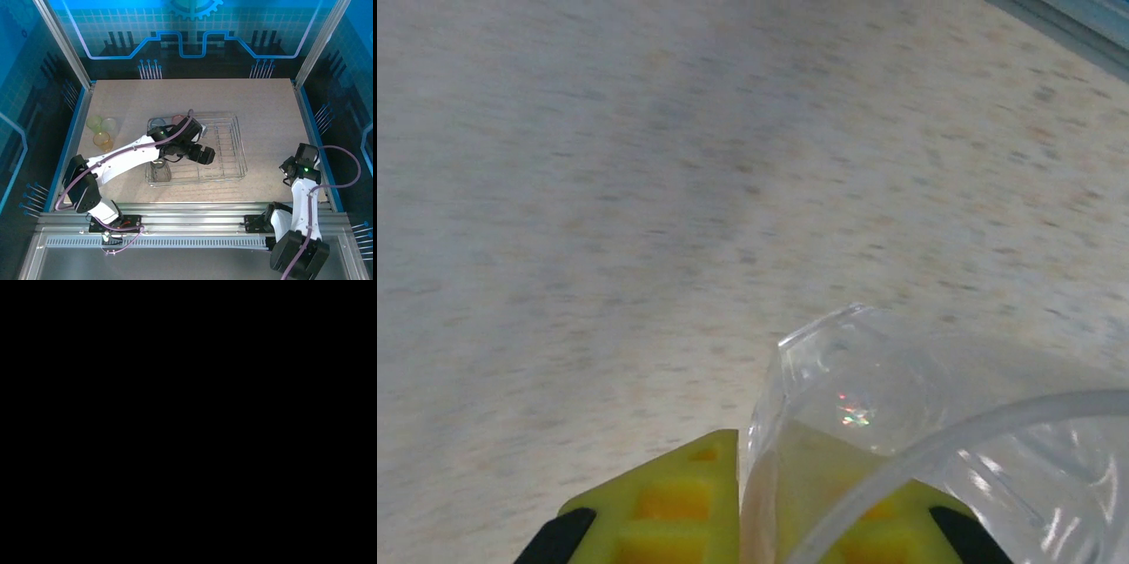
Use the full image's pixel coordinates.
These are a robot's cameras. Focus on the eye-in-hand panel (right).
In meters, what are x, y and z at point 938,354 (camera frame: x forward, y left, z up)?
(0.154, -0.062, -0.023)

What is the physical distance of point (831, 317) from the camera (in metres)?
0.17

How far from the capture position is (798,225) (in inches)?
6.91

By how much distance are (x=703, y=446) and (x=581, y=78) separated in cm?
17.9

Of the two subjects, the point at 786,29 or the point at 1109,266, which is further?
the point at 786,29

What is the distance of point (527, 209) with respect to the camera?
20.0cm

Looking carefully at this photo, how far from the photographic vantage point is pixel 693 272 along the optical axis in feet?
0.60

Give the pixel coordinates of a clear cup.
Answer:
[941, 411]

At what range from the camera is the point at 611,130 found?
0.636 ft

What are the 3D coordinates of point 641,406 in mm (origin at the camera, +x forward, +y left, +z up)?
(183, 45, -47)

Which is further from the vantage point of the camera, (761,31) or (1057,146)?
(761,31)

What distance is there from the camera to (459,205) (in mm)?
207

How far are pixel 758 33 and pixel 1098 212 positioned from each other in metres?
0.14

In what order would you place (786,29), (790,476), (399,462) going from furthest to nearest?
(399,462) → (786,29) → (790,476)

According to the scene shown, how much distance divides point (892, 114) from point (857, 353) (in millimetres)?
90

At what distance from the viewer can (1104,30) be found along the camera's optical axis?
0.527 feet

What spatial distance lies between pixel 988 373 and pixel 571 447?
16.1 centimetres

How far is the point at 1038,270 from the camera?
15.8 centimetres
